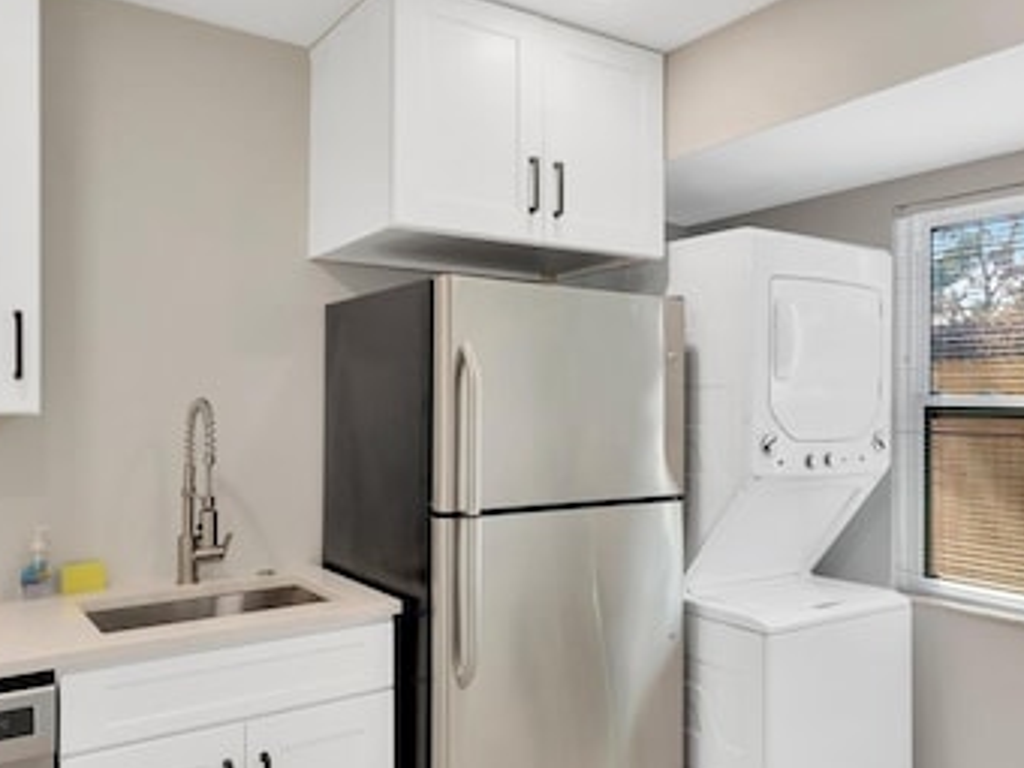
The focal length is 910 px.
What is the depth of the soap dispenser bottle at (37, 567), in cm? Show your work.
Edge pixels: (38, 527), (38, 597)
Actual size ~ 17.8 cm
Apparent size = 597 - 527 = 70 px
Depth = focal length * actual size / apparent size = 910 * 17.8 / 70 = 231.4 cm
